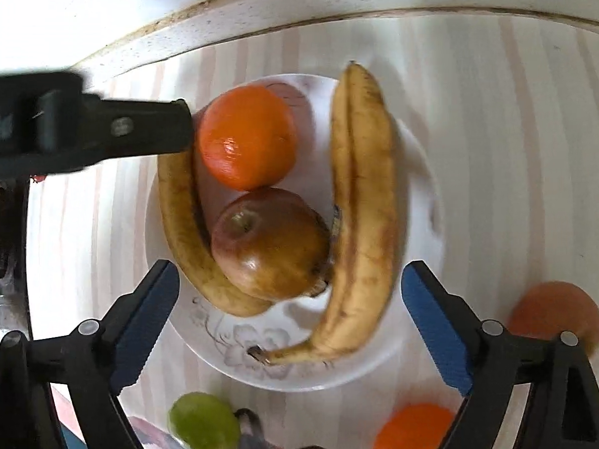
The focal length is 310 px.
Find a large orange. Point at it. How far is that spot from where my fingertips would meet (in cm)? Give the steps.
Where the fingertips would meet: pixel (290, 264), depth: about 12.9 cm
Large orange: pixel (245, 133), depth: about 17.1 cm
Forward = object depth - fingertip depth = 17.1 - 12.9 = 4.2 cm
Right of the fingertips: about -2.5 cm
Down from the fingertips: about -6.3 cm
Straight-line distance = sqrt(forward^2 + right^2 + down^2) = sqrt(4.2^2 + (-2.5)^2 + (-6.3)^2) = 8.0 cm
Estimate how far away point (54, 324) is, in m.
0.31
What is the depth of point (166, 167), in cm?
19.8
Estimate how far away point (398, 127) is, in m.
0.17
